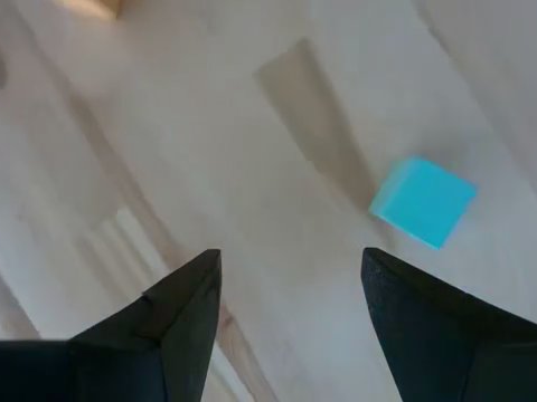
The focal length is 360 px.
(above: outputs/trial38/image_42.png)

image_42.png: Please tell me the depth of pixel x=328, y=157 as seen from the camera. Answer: roughly 18.7 cm
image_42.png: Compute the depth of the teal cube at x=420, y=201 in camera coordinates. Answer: roughly 14.9 cm
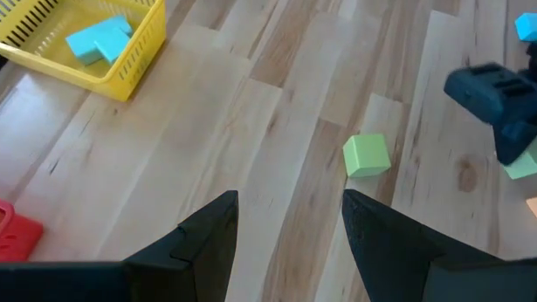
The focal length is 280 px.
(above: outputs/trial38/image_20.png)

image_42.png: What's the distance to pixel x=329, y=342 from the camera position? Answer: roughly 19.2 cm
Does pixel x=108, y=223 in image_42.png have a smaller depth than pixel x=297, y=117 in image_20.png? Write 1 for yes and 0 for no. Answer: 1
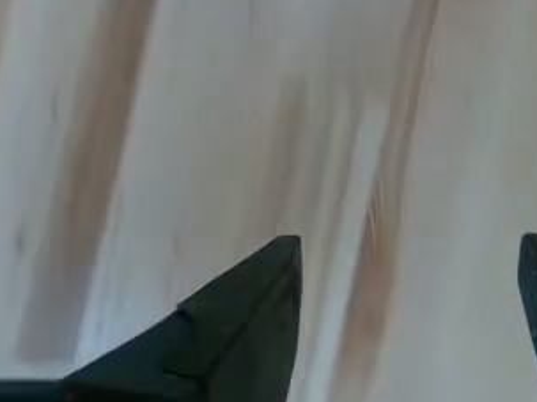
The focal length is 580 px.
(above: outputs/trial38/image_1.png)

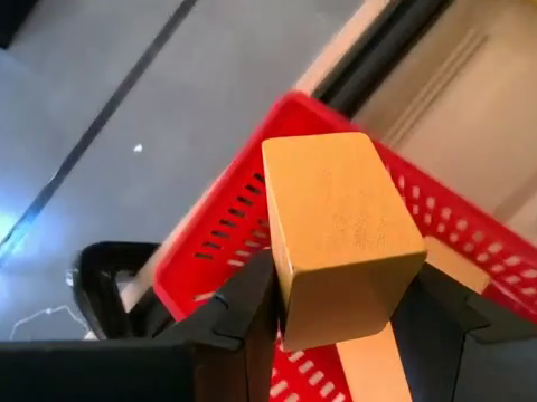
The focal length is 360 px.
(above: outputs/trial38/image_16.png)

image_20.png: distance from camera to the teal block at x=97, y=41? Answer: roughly 27.8 cm
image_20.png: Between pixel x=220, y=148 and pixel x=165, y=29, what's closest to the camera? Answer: pixel x=220, y=148
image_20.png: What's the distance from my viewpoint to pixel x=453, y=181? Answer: roughly 26.9 cm
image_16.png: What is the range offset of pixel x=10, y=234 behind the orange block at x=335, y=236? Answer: roughly 177.0 cm
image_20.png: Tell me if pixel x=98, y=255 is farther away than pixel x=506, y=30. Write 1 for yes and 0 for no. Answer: 0
